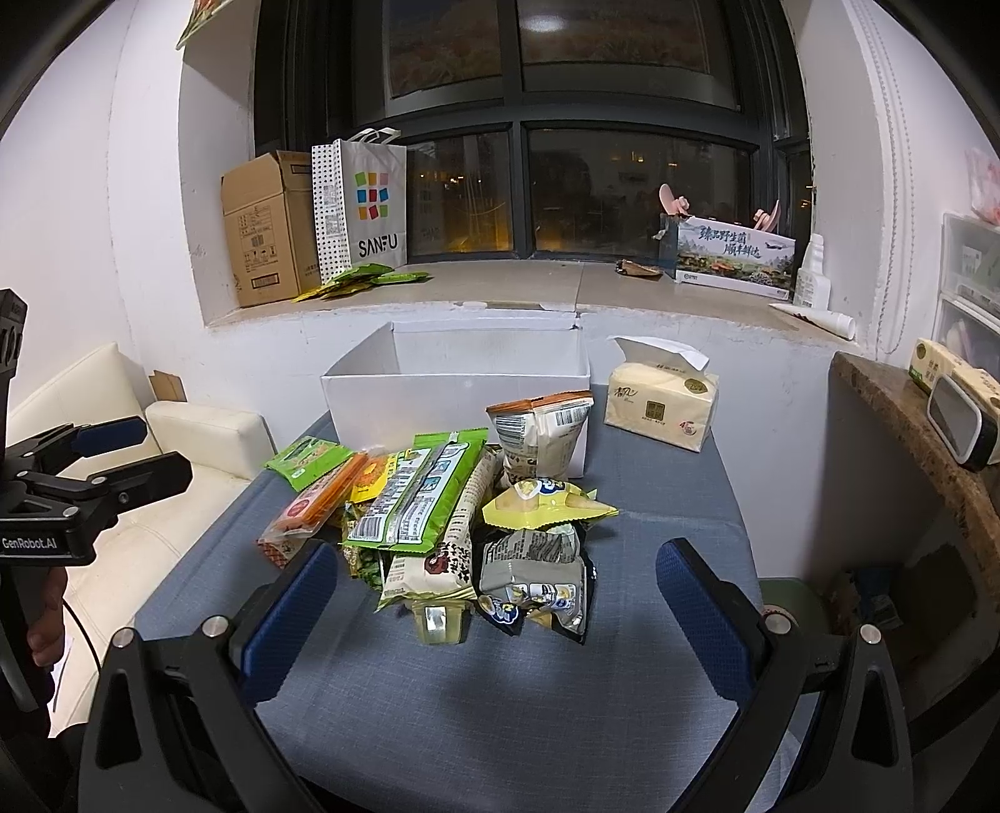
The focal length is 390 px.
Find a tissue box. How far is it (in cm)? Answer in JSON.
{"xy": [661, 396], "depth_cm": 41.9}
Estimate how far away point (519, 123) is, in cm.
79.6
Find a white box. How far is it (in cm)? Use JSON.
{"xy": [411, 379], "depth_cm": 37.1}
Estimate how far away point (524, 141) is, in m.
0.835
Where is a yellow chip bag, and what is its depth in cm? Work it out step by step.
Position in the image: (532, 503)
Edge pixels: (484, 506), (594, 500)
Apparent span = √((594 − 484)² + (506 − 500)²) = 110 px
Actual span ≈ 8.4 cm
Depth = focal length × actual span ÷ apparent span = 390 × 8.4 ÷ 110 = 29.8 cm
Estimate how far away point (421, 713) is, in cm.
20.2
